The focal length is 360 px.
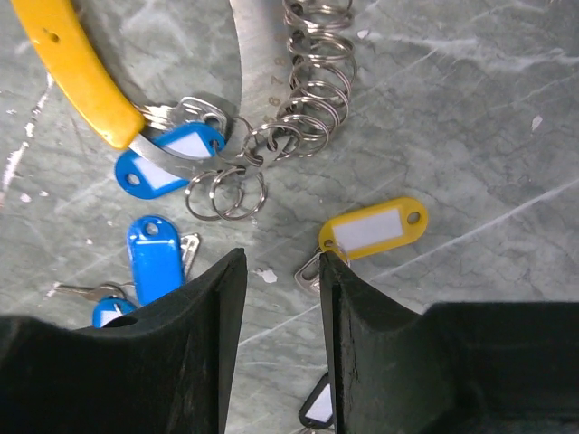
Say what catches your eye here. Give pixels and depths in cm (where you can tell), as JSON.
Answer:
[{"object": "yellow-tagged key", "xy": [375, 228], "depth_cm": 15.6}, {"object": "keyring", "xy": [258, 54]}]

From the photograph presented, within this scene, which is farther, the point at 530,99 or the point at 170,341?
the point at 530,99

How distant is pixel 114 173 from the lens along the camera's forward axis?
14.8 cm

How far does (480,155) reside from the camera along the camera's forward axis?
0.15 meters

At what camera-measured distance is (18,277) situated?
16.8cm

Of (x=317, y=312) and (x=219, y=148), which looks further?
(x=317, y=312)

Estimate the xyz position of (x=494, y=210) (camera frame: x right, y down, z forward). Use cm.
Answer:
(8.8, -0.2, 15.8)

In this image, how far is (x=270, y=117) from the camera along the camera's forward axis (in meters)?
0.14

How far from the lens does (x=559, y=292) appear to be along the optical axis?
0.18 meters

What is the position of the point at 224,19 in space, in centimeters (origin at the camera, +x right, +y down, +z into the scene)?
(-2.5, -6.9, 12.5)

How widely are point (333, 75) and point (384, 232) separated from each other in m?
0.07

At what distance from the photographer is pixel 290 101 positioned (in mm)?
137

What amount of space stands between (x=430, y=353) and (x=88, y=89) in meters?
0.14

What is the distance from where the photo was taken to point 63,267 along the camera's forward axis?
166mm

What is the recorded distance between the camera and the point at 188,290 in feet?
0.31

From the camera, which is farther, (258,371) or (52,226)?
(258,371)

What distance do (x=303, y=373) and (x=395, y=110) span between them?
0.15m

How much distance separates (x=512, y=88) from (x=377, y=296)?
0.10 meters
